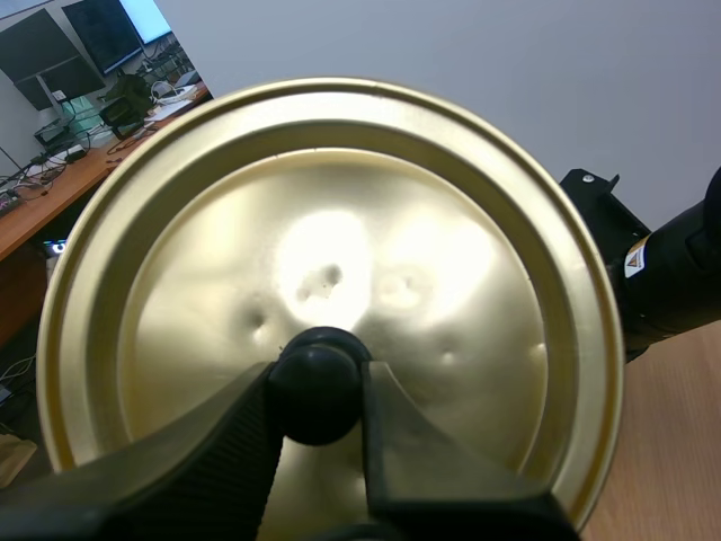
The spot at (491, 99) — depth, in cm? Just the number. 44.9
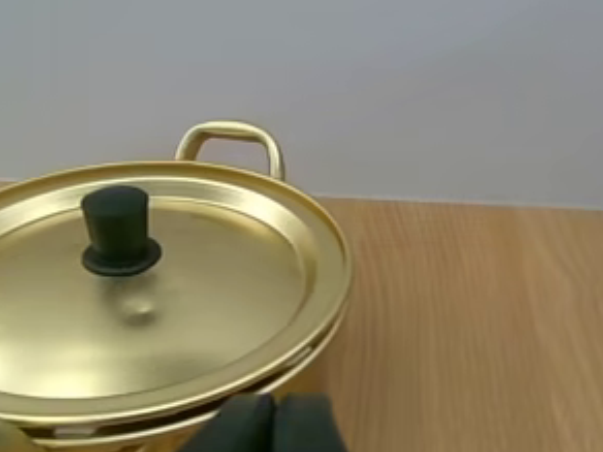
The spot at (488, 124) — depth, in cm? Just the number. 47.0
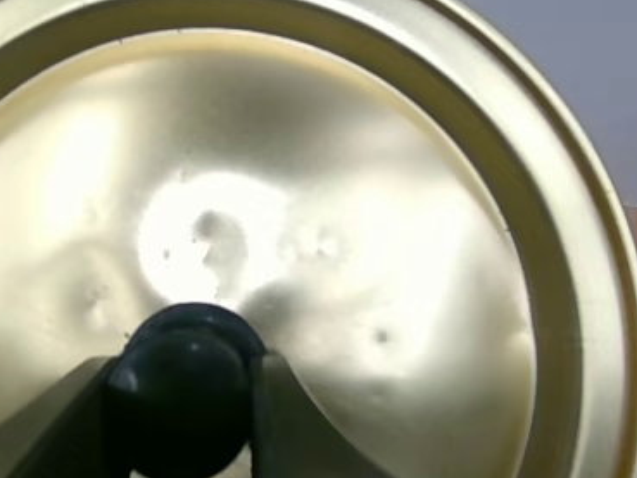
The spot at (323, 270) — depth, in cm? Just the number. 15.7
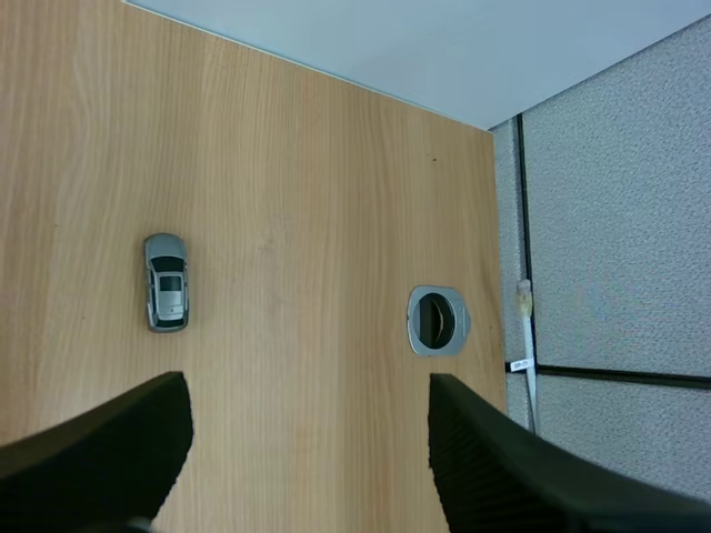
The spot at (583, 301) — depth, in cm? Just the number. 41.0
